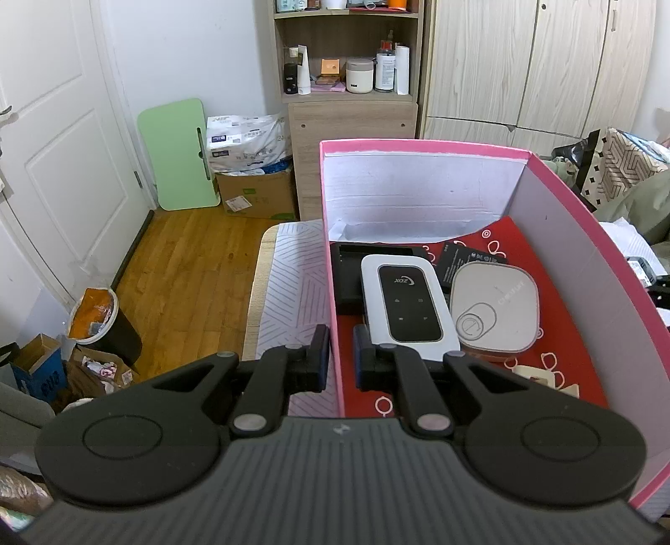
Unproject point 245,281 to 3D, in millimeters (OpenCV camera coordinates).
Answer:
(-387, 88, 1185)

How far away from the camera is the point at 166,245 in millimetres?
1336

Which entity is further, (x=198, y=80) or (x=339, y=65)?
(x=198, y=80)

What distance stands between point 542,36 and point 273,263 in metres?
1.19

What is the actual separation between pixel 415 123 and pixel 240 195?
82.8 cm

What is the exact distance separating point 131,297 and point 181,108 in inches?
35.28

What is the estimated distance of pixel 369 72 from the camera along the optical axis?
37.49 inches

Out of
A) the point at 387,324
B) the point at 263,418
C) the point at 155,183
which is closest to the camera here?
the point at 263,418

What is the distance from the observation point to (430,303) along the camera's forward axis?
0.21 m

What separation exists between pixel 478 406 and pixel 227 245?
1385 millimetres

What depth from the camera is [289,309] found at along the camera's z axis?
236mm

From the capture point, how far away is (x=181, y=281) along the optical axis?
3.877 ft

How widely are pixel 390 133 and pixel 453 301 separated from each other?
97.5 cm

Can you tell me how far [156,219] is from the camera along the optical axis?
1479 millimetres

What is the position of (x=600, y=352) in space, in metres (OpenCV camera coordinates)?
(0.194, 0.070, 0.166)

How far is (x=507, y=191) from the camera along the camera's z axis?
0.28 m

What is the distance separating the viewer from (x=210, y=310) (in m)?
1.09

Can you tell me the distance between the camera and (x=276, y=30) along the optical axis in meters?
0.79

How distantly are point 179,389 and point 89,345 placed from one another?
1.02 metres

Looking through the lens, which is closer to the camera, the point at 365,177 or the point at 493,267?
the point at 493,267

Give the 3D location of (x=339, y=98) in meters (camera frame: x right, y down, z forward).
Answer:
(-0.014, -0.554, 0.968)

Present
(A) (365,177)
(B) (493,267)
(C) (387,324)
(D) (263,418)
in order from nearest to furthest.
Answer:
1. (D) (263,418)
2. (C) (387,324)
3. (B) (493,267)
4. (A) (365,177)
